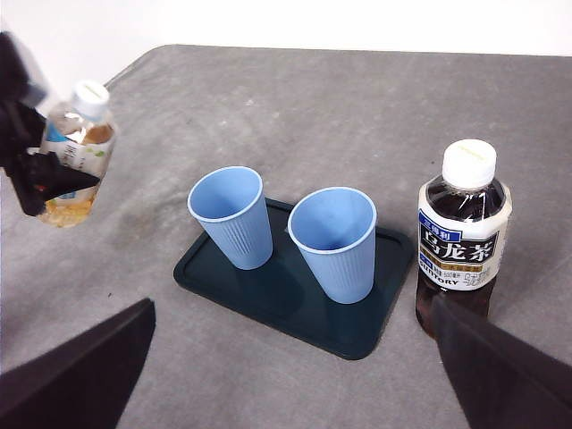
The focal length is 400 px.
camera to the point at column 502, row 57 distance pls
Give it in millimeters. 672
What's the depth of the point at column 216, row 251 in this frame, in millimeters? 515
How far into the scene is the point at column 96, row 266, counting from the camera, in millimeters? 545
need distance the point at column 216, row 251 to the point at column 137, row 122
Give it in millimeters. 406
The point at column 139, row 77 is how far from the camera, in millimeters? 921
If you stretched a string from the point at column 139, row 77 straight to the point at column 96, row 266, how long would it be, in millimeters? 542
